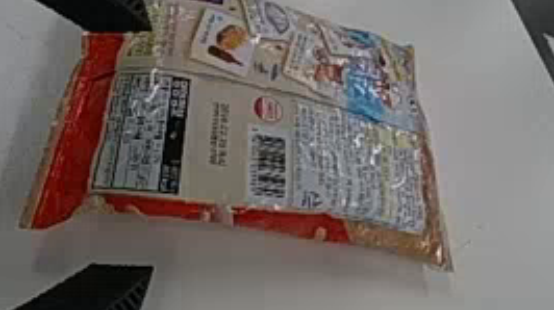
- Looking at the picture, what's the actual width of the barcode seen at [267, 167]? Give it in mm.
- Approx. 18 mm
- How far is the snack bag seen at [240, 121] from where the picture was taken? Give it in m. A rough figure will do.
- Approx. 0.22 m
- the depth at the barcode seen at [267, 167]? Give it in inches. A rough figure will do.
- Approx. 9 in
